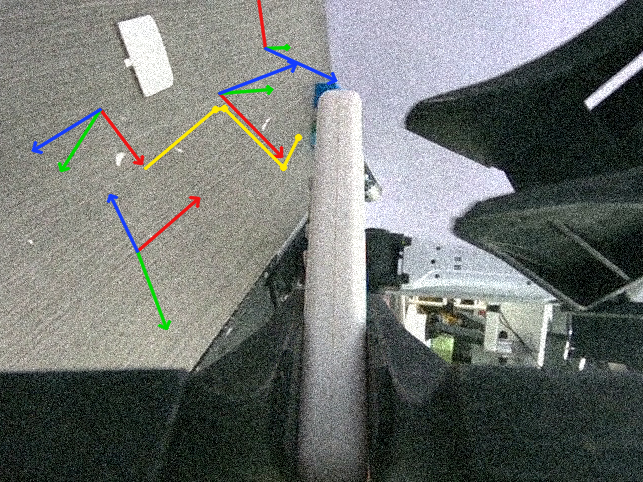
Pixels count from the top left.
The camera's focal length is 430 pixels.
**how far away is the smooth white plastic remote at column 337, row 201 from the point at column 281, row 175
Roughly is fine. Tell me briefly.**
Just about 17 in.

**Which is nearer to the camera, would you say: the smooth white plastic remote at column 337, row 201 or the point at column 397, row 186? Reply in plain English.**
The smooth white plastic remote at column 337, row 201, it seems.

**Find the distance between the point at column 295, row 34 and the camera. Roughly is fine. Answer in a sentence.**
The depth is 23 in.

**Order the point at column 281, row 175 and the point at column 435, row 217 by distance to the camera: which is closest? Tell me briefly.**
Going with the point at column 281, row 175.

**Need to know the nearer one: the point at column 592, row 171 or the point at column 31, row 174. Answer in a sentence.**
The point at column 592, row 171 is the nearer one.

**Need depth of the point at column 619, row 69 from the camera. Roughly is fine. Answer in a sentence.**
I'd estimate 7 in.

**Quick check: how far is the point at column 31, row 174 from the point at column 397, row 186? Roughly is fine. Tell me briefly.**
Looks like 27 in.

